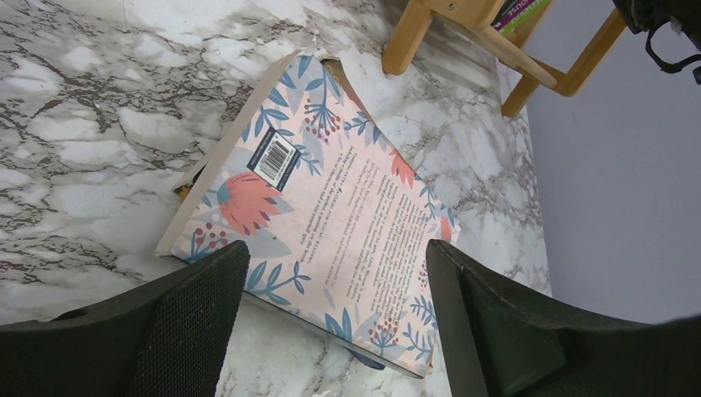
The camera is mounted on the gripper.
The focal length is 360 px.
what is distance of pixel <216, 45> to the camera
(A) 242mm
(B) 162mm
A
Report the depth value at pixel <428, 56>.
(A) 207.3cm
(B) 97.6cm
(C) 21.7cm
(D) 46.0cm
D
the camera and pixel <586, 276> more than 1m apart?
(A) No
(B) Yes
A
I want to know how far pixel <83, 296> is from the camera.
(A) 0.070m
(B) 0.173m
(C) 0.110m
B
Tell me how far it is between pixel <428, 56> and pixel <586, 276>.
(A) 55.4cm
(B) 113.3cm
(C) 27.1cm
A
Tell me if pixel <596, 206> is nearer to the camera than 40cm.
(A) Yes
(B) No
B
